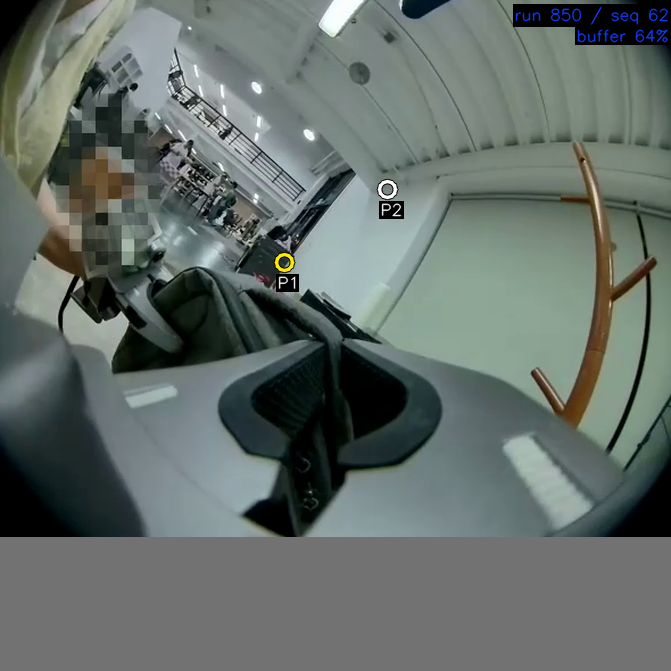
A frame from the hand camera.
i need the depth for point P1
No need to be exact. 2.4m.
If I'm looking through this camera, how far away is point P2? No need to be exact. Roughly 2.3m from the viewpoint.
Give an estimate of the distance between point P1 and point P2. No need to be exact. I'd say 1.8m.
